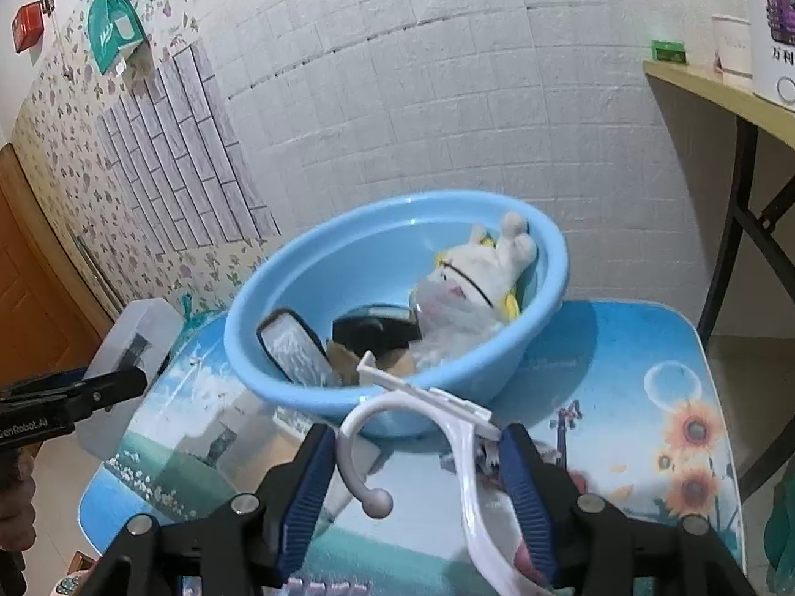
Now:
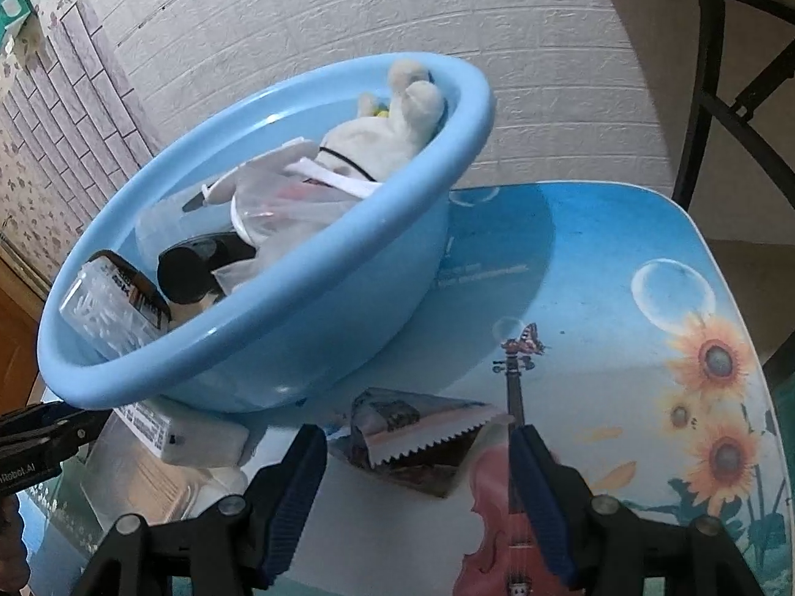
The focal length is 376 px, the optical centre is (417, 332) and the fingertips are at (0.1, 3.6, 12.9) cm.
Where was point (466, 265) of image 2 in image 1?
[537, 358]
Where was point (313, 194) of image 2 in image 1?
[456, 303]
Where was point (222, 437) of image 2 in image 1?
[362, 451]
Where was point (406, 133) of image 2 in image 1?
[508, 265]
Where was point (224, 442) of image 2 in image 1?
[363, 455]
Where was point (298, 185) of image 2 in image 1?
[447, 293]
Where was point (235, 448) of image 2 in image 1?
[370, 461]
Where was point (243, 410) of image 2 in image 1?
[379, 435]
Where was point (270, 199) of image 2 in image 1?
[432, 301]
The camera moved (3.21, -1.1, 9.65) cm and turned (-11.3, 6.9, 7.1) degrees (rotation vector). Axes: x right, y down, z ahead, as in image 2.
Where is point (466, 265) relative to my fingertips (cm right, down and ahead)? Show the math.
Same point in image 1: (537, 358)
Lens distortion: too large to triangulate
Depth ~ 19.9 cm
Right of the camera = (x - centre x) * depth / focal length = (466 - 417) * 19.9 / 376 = 2.6 cm
Down from the camera = (y - centre y) * depth / focal length = (265 - 332) * 19.9 / 376 = -3.5 cm
From the fingertips = (right, down, depth) - fingertips = (2.6, -3.5, 19.9) - (0.1, 3.6, 12.9) = (2.5, -7.1, 7.0) cm
Between the fingers? no
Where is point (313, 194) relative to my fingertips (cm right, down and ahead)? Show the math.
Same point in image 1: (456, 303)
Lens distortion: too large to triangulate
Depth ~ 14.3 cm
Right of the camera ~ -4.3 cm
Down from the camera ~ -5.7 cm
From the fingertips = (right, down, depth) - fingertips = (-4.3, -5.7, 14.3) - (0.1, 3.6, 12.9) = (-4.4, -9.3, 1.4) cm
Between the fingers? no
